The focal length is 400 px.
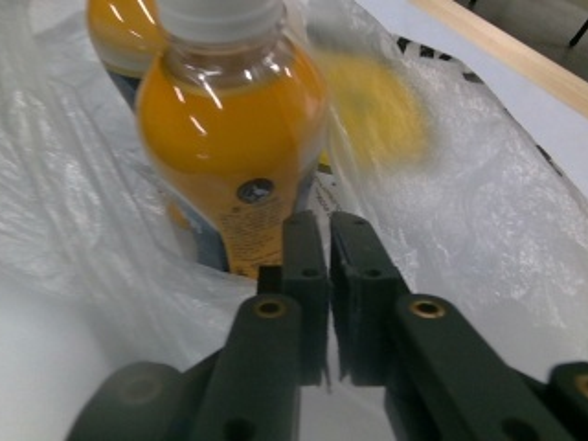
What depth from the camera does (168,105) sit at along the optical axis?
4.24 inches

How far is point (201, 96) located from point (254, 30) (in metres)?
0.02

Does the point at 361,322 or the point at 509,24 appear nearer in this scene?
the point at 361,322

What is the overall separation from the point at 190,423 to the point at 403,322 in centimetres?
3.6

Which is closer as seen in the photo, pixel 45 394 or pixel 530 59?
pixel 45 394

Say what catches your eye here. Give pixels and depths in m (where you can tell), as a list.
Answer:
- film (487, 228)
- bottle (230, 129): 0.106 m

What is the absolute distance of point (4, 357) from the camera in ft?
0.64

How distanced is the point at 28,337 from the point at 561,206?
29.5cm

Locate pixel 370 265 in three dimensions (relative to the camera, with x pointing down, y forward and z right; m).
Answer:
(0.009, 0.081, 0.015)

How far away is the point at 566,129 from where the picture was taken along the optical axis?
29.3 centimetres

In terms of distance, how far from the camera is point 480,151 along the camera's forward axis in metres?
0.25

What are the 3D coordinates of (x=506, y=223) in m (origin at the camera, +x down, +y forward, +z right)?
(0.002, 0.222, 0.117)

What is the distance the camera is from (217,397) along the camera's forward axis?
5.1cm

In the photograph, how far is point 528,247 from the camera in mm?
215

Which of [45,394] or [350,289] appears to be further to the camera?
[45,394]

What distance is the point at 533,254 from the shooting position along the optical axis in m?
0.21

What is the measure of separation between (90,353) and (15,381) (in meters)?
0.04

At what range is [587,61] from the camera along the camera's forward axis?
4.872ft
